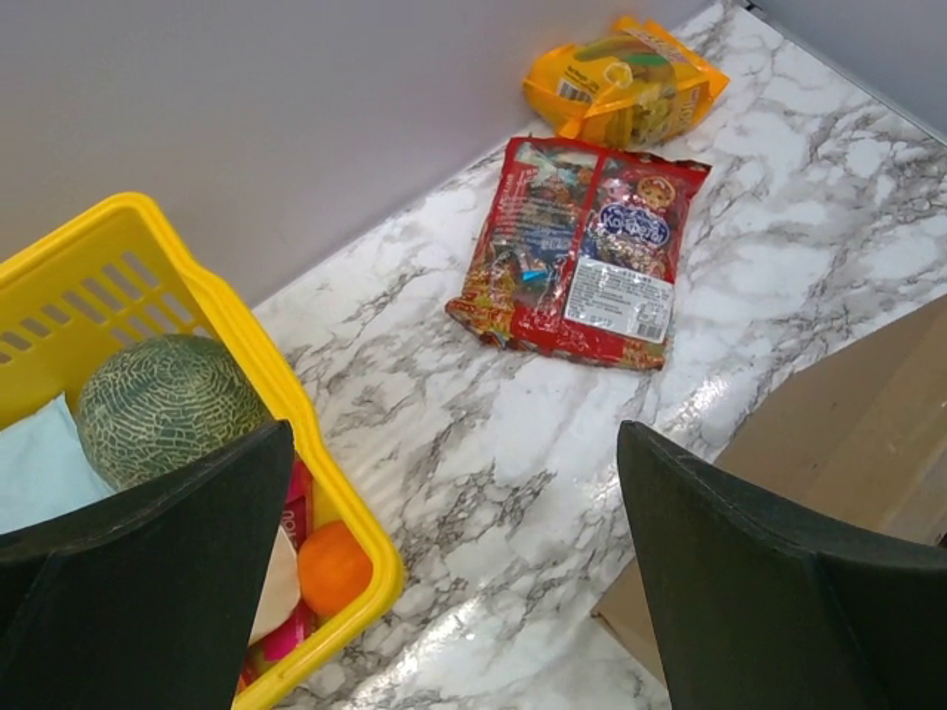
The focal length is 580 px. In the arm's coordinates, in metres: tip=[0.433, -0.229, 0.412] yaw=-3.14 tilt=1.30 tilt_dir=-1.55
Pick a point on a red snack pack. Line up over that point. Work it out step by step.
Red snack pack: pixel (573, 266)
Spot straight below the gripper: (509, 566)
Error right in the picture: about 0.069 m
Error up in the picture: about 0.265 m
Picture right, in the arm's axes = (cos(yaw), sin(yaw)) = (cos(-3.14), sin(-3.14)) = (-1.000, -0.002)
Picture up, in the arm's axes = (-sin(yaw), cos(yaw)) = (0.002, -1.000)
Move = error right * picture right + error up * picture up = 0.069 * (-1.000, -0.002) + 0.265 * (0.002, -1.000) = (-0.068, -0.265) m
New position = tip + move = (0.433, -0.229) + (-0.068, -0.265) = (0.365, -0.494) m
Length of the move = sqrt((-0.068)^2 + (-0.265)^2) = 0.274 m
Lined up before the move (within 0.02 m)? 0.274 >= 0.02, so no
